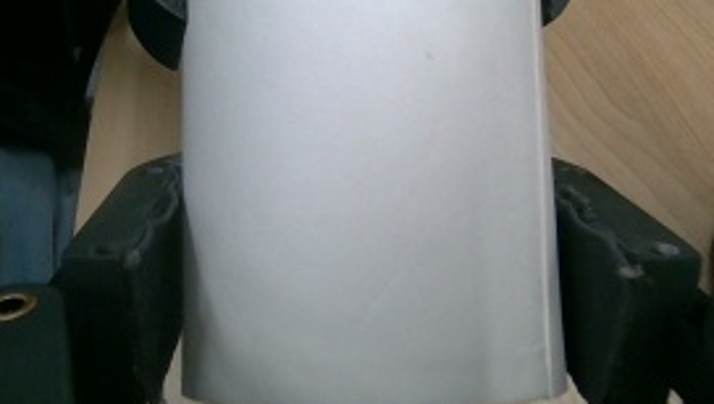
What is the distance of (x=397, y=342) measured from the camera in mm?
71

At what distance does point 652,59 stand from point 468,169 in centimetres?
24.5

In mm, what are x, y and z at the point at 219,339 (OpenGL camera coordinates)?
(-18, -18, -75)

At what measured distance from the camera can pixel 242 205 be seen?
0.243 ft

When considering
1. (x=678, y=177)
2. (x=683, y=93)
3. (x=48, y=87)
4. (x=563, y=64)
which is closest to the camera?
(x=678, y=177)

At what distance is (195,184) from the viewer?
7.9cm

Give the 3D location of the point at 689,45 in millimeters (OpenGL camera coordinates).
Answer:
(156, 74, -278)

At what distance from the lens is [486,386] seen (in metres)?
0.073

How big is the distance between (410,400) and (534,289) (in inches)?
0.84

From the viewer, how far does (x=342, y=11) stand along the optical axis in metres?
0.072

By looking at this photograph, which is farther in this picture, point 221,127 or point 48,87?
point 48,87

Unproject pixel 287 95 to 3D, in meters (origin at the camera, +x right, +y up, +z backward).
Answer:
(-0.009, 0.014, -0.072)

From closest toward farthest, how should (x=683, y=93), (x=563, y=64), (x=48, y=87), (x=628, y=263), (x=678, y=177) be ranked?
(x=628, y=263)
(x=678, y=177)
(x=683, y=93)
(x=563, y=64)
(x=48, y=87)

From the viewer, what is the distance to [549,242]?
8.0 cm

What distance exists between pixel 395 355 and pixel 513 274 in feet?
0.060

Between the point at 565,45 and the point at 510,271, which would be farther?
the point at 565,45

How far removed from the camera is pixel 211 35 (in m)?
0.077

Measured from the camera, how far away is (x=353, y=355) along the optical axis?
0.233ft

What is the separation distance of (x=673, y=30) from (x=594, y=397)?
26.5cm

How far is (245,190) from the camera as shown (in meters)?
0.074

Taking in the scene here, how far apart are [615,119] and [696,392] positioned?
0.689 feet

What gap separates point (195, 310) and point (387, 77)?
0.041m

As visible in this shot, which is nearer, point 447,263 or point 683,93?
point 447,263
